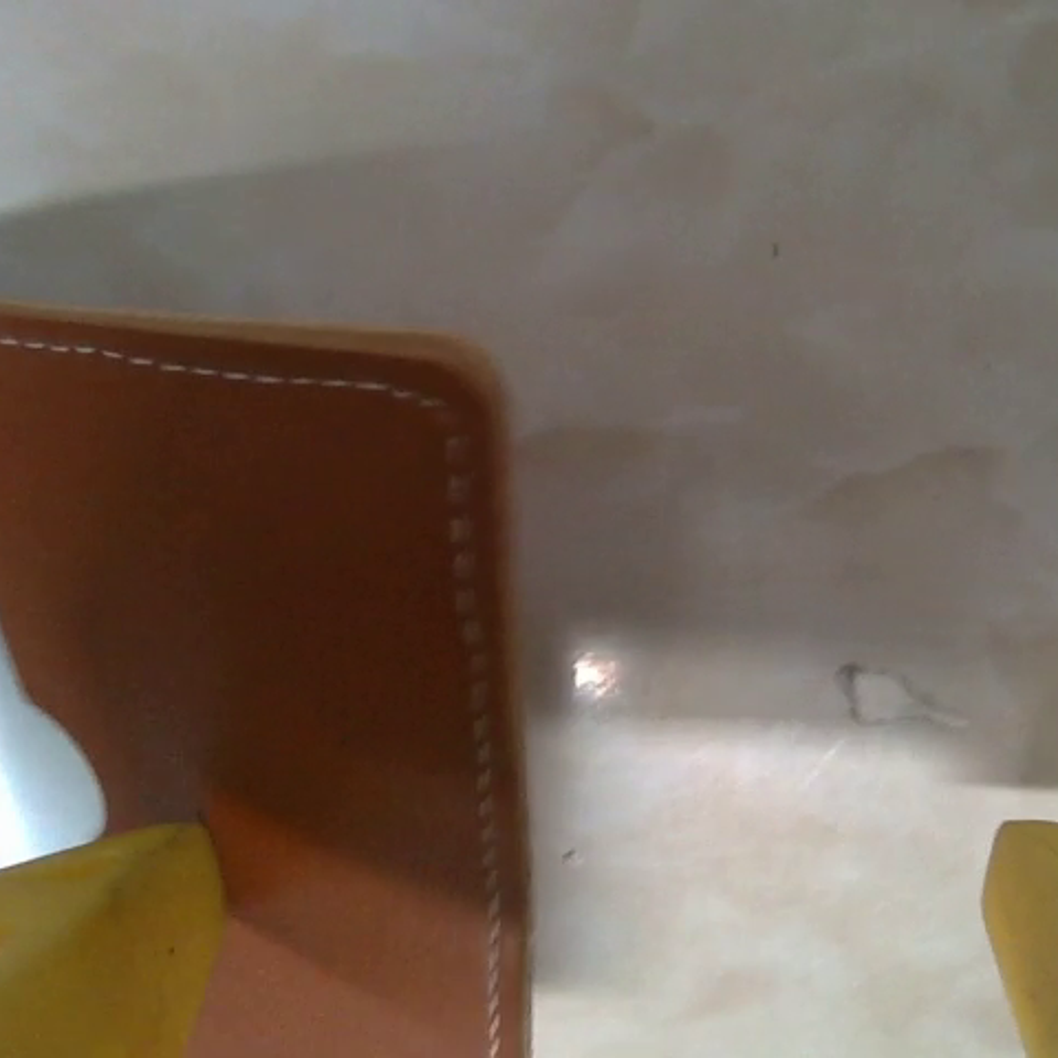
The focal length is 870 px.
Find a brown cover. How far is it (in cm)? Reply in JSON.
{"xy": [236, 527], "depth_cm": 9.0}
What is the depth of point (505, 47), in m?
0.08
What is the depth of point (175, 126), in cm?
8.4
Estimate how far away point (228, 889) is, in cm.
10.6
